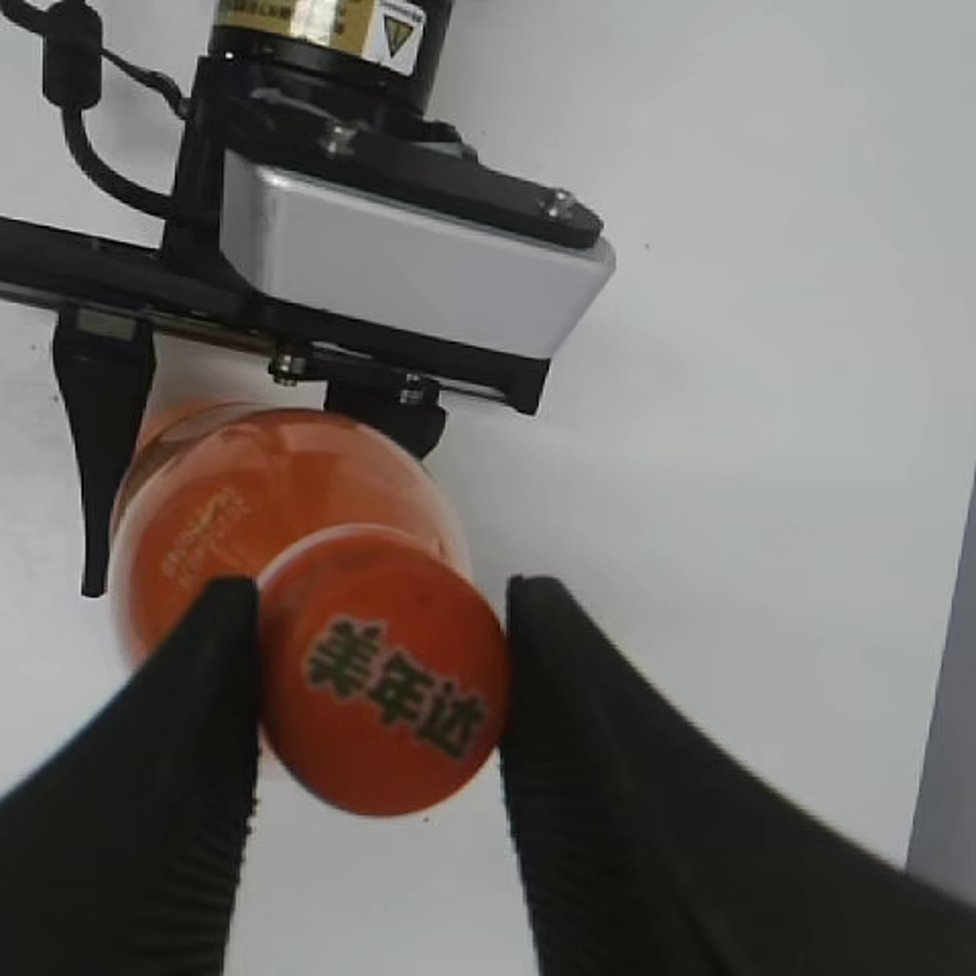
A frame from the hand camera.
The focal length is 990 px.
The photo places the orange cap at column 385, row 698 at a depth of 4.2 inches.
